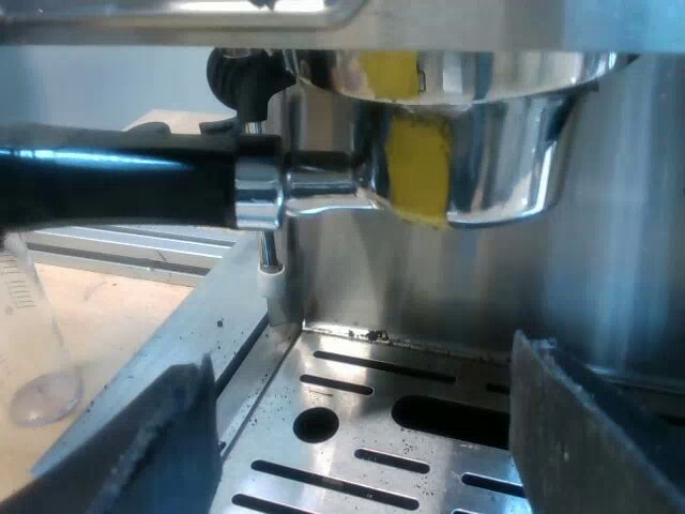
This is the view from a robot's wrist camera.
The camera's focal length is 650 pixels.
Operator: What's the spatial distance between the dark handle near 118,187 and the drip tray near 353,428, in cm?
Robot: approximately 13.1 centimeters
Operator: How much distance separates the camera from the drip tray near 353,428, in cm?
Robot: approximately 26.4 centimeters
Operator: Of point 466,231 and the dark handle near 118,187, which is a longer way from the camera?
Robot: point 466,231
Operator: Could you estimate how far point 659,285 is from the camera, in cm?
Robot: approximately 25.7 centimeters
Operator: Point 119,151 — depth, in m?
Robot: approximately 0.201 meters
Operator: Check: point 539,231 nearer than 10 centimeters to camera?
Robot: no
